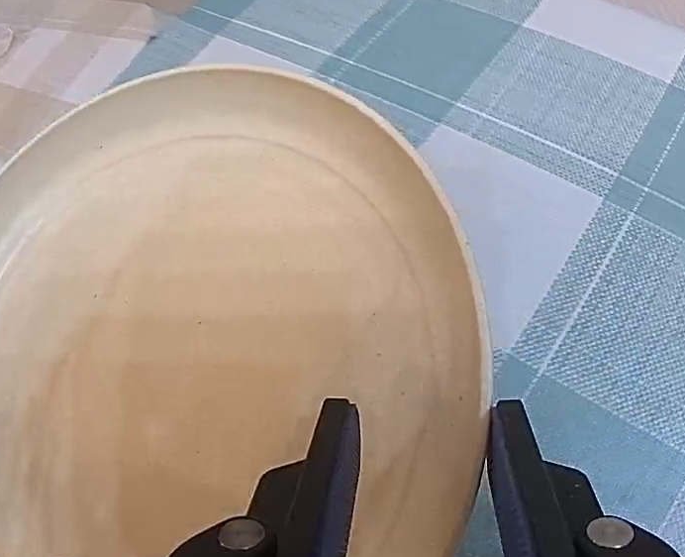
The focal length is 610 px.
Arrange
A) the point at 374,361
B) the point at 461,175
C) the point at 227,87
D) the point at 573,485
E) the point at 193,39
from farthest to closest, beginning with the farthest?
the point at 193,39, the point at 461,175, the point at 227,87, the point at 374,361, the point at 573,485

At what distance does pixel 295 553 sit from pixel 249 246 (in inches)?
5.01

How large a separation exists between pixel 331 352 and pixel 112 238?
0.298 feet

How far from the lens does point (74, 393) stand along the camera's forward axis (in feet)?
0.635

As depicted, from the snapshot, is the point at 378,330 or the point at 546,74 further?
the point at 546,74

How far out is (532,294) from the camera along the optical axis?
21.7 centimetres

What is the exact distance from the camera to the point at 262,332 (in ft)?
0.609

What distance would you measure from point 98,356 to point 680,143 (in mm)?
248

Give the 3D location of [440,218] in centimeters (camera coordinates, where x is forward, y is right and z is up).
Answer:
(15.6, 2.6, 1.6)

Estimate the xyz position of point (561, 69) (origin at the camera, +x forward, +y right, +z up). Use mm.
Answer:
(262, 102, 99)

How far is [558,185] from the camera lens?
0.767ft

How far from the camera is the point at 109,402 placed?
0.191 meters

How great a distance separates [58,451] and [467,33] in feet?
0.868

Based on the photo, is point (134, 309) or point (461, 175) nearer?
point (134, 309)

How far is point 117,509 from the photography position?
0.177 metres

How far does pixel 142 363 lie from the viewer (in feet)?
0.635

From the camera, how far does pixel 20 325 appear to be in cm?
20.1

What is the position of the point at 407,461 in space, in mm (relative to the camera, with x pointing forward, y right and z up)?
(148, 16, -46)

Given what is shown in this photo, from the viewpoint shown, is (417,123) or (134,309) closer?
(134,309)

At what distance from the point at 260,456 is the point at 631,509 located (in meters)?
0.123

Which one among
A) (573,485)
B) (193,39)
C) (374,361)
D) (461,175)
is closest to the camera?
(573,485)

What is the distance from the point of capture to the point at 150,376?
19.2 centimetres

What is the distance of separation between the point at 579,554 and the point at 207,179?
0.165 metres
